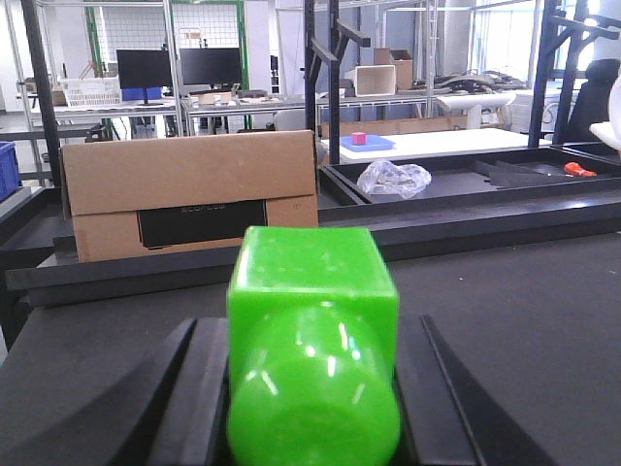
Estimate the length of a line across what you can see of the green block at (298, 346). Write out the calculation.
Actual span ≈ 3.1 cm
Endpoints: (229, 346), (395, 346)
Span in pixels = 395 − 229 = 166 px
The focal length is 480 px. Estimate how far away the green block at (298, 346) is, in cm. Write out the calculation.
Distance = focal length × actual span ÷ span in pixels = 480 × 3.1 ÷ 166 = 9.0 cm
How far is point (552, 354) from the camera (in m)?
0.699
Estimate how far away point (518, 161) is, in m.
2.084
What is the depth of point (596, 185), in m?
1.419
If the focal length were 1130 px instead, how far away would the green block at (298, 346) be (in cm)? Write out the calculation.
Distance = focal length × actual span ÷ span in pixels = 1130 × 3.1 ÷ 166 = 21.1 cm
